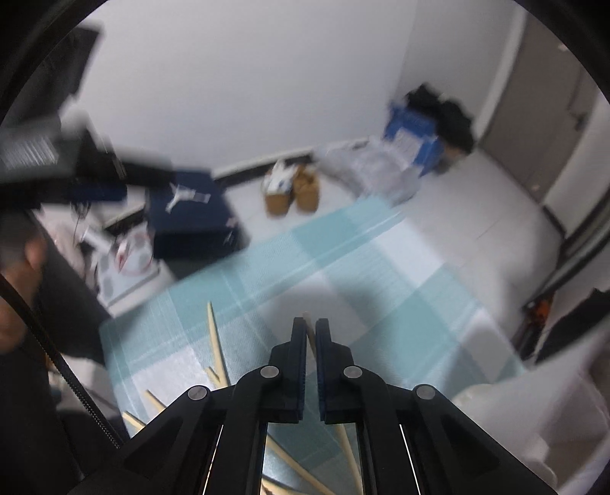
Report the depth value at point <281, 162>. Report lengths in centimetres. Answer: 89 centimetres
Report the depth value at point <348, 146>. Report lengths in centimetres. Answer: 106 centimetres
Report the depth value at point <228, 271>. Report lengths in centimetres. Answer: 22 centimetres
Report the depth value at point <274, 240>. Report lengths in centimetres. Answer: 24 centimetres
